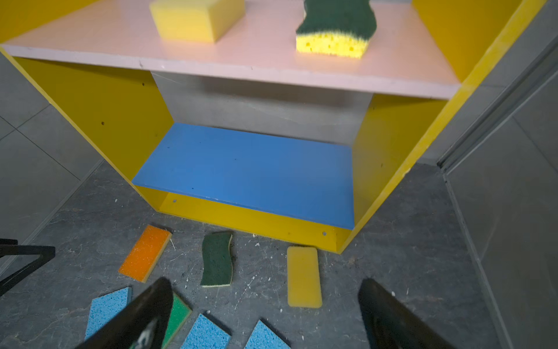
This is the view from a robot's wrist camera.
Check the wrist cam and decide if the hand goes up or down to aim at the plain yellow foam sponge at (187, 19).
up
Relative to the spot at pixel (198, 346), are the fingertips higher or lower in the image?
higher
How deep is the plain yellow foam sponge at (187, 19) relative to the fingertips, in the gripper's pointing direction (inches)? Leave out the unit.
6.7
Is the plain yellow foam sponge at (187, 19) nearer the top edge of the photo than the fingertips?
yes
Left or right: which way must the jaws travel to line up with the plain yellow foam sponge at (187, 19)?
left
